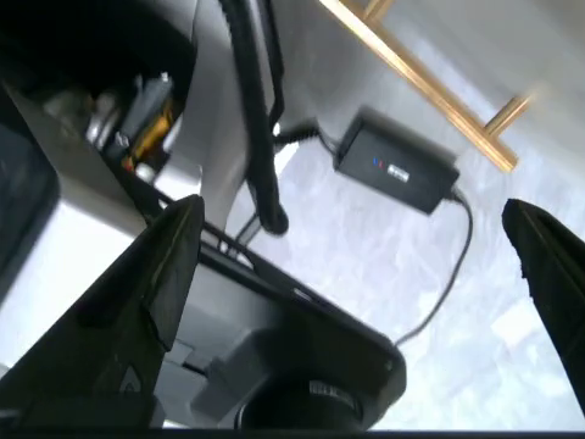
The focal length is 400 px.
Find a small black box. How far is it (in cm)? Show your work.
Position in the image: (400, 162)
Edge pixels: (382, 193), (415, 134)
Apparent size = √((415 - 382)² + (193 - 134)²) = 68 px
Physical size ≈ 11.6 cm
Depth = focal length × physical size / apparent size = 400 × 11.6 / 68 = 68.2 cm
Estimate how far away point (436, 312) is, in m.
0.92
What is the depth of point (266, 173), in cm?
46.6
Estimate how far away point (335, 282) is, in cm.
85.2
